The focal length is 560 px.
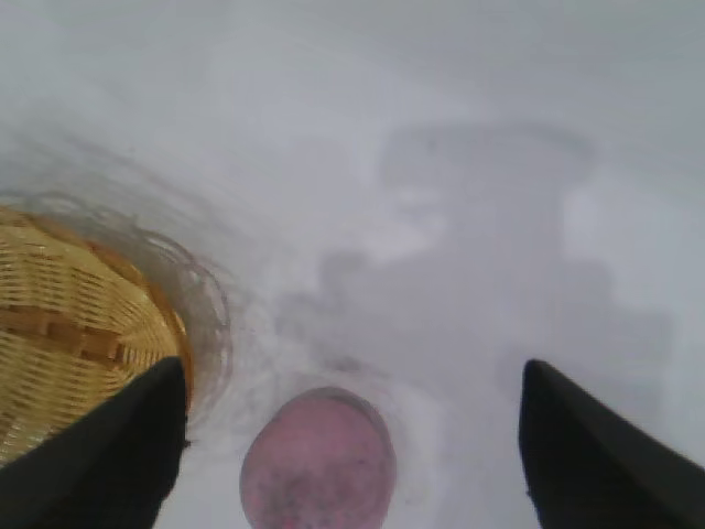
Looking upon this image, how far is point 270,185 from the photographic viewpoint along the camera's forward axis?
25.6 centimetres

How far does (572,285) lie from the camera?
0.234 metres

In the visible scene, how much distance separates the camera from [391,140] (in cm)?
24.5

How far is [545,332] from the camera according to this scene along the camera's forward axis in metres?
0.237

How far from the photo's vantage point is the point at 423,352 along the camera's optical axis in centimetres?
24.6

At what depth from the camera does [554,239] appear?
0.234 metres

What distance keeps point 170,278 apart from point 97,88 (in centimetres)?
9.6

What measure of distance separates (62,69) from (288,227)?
135 mm

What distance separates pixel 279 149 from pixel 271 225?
0.113 feet

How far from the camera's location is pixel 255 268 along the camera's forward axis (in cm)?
25.9

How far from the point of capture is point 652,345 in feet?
0.753

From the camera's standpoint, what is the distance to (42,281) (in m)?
0.267

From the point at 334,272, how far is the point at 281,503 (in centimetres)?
9.5

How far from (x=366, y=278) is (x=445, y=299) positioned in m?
0.036

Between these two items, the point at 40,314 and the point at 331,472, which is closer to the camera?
the point at 331,472

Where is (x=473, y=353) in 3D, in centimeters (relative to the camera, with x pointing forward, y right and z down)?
(24.2, 5.0, 4.3)

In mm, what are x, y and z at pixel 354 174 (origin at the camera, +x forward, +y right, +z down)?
(249, -1, -35)

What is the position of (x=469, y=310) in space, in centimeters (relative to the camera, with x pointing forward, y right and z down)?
(24.2, 4.9, 2.5)

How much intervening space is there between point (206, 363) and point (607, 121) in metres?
0.204

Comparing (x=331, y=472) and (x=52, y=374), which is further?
(x=52, y=374)
